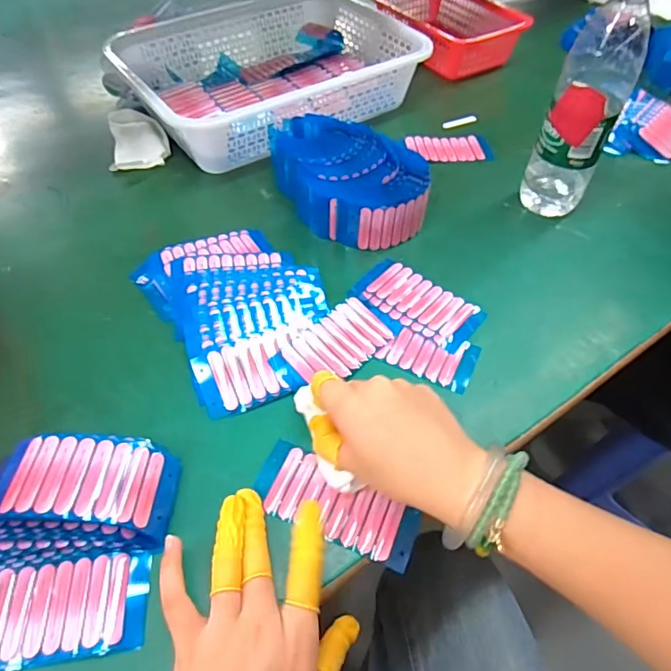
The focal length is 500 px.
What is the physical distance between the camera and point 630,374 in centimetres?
74.4

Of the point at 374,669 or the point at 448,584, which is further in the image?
the point at 374,669

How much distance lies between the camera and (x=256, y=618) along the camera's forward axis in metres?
0.283

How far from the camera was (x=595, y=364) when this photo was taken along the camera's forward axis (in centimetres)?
43.9

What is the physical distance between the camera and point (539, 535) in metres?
0.281

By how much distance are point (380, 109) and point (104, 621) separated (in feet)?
2.077

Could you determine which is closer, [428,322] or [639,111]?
[428,322]

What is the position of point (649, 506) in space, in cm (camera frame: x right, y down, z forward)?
(73.1, 39.9, 116.6)

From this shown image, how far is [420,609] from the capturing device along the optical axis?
1.803 feet

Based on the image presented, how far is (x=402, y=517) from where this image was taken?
1.125 ft

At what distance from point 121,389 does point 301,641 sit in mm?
240

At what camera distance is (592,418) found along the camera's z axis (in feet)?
3.937

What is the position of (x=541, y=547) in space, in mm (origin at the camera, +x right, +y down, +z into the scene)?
(116, 119, 281)

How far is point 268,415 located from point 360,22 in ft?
2.136

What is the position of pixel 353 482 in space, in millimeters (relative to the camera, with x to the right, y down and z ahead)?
(12, 102, 345)

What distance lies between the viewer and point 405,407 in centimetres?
31.5

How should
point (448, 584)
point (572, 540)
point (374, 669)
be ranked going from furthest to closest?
point (374, 669) → point (448, 584) → point (572, 540)

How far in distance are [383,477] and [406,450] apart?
0.080ft

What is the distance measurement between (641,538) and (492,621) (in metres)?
0.307

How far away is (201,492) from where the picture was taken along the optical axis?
352 millimetres

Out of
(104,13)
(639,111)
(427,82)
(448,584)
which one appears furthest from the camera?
(104,13)

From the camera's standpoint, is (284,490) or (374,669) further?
(374,669)

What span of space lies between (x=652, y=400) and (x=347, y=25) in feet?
2.362
